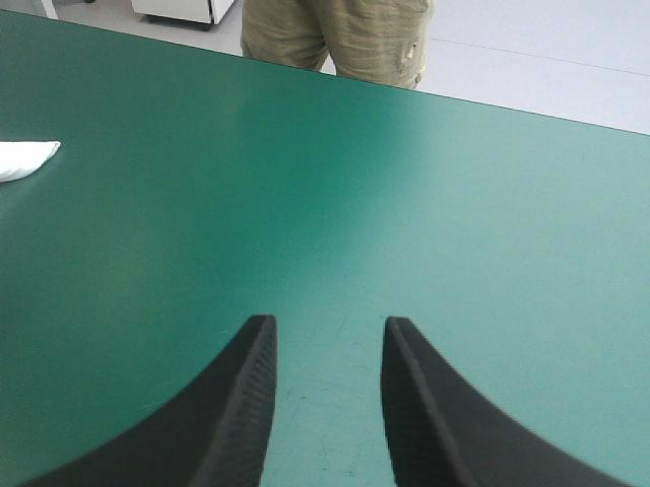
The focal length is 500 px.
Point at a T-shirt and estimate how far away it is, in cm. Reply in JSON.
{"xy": [25, 156], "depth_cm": 58.9}
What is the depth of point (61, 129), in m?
0.65
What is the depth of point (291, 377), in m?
0.44
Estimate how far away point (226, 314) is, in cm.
48.0
